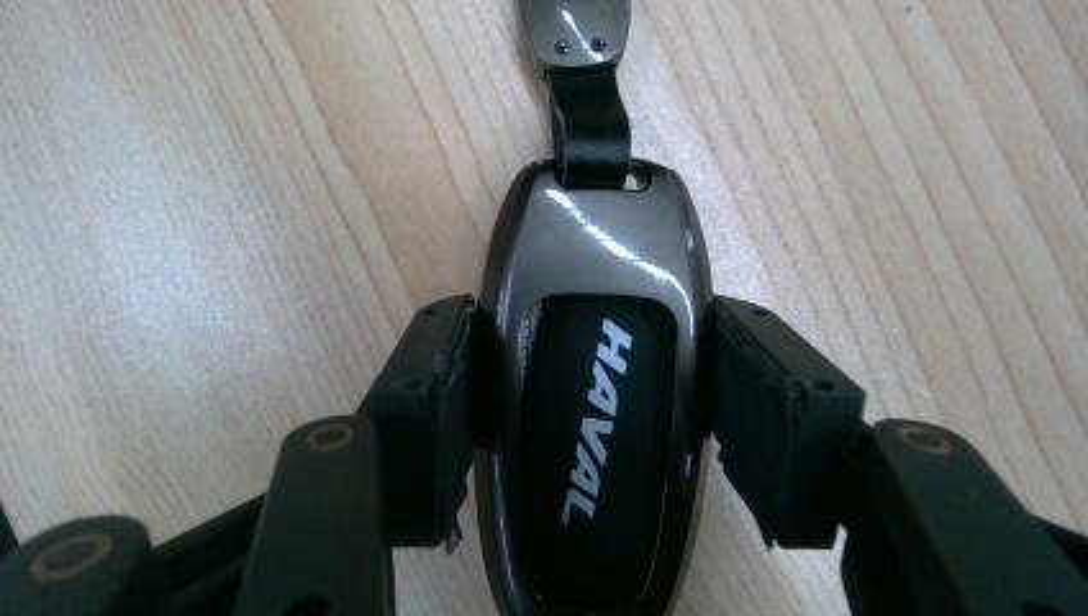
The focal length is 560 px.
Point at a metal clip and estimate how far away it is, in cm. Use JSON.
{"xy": [578, 29], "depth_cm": 10.2}
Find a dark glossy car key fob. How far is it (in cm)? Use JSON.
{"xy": [591, 424], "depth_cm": 8.4}
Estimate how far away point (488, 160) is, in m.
0.111
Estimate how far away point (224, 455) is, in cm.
11.0
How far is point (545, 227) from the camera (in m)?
0.080
